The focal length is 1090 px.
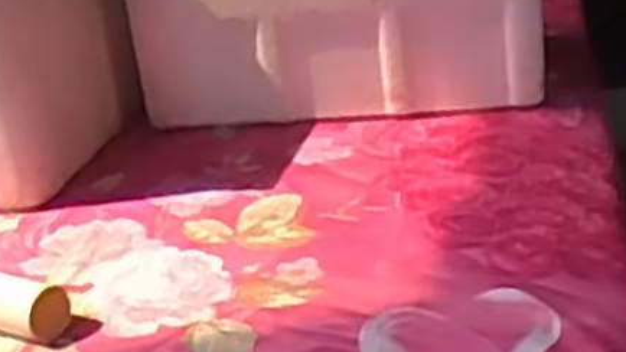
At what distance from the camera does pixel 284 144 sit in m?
1.005

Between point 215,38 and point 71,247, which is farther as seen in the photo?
point 215,38

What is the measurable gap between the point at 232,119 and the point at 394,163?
0.189m

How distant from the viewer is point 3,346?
0.740 meters

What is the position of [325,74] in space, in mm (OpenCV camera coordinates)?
(12, -95, 1019)

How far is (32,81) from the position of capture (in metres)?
0.920

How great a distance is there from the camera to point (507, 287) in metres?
0.729

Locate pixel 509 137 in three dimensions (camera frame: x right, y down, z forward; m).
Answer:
(0.175, -0.034, 0.964)

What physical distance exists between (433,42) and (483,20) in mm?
52

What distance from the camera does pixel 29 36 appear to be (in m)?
0.908

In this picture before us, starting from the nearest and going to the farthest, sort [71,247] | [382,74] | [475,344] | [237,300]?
1. [475,344]
2. [237,300]
3. [71,247]
4. [382,74]

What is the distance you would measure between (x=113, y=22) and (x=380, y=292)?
413mm

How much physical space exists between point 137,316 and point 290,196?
0.193m

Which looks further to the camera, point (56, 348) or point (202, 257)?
point (202, 257)

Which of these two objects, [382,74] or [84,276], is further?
[382,74]

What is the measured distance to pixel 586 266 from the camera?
74.9 centimetres

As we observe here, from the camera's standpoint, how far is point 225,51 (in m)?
1.028

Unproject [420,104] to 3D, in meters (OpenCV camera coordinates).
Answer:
(0.101, -0.067, 1.021)

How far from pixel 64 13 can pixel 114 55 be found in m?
0.088

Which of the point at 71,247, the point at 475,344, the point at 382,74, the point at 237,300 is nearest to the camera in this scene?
the point at 475,344

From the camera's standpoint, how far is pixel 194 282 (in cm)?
79.1

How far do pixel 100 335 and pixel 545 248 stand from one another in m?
0.316

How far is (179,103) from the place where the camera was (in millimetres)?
1047
